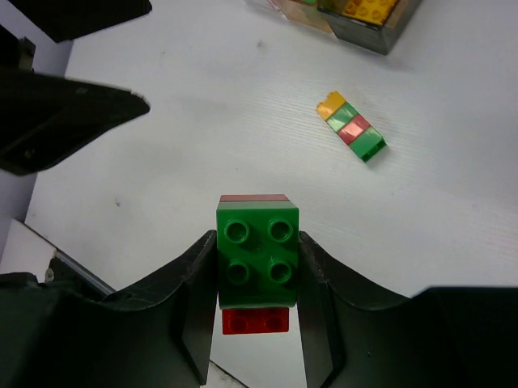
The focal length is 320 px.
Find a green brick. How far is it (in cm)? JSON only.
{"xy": [257, 232], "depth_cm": 12.2}
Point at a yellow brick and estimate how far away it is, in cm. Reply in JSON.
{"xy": [333, 103], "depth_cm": 35.6}
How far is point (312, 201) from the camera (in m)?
0.39
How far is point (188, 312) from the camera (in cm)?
8.1
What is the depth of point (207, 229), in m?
0.46
